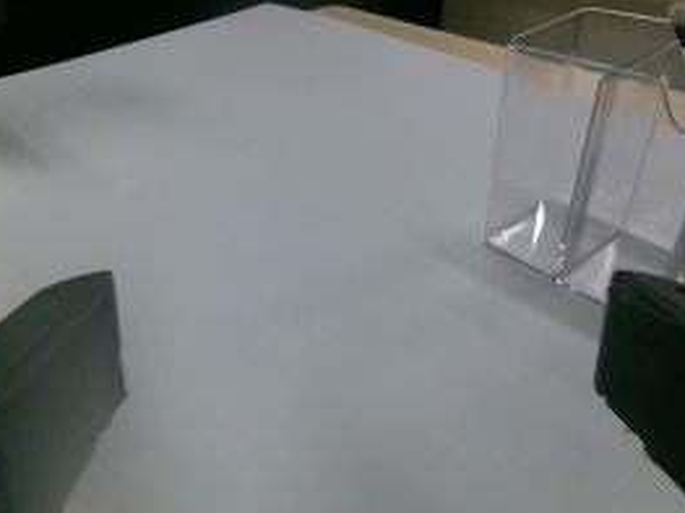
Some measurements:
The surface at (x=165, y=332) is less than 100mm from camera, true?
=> No
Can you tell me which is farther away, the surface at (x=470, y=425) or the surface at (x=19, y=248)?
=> surface at (x=19, y=248)
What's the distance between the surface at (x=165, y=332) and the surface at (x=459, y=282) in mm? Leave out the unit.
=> 137
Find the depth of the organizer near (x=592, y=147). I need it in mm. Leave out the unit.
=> 219
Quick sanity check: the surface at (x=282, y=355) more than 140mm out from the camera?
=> Yes
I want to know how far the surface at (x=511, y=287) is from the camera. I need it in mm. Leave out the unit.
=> 262
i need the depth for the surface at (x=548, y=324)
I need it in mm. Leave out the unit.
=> 243
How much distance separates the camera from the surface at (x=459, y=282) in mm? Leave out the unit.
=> 267
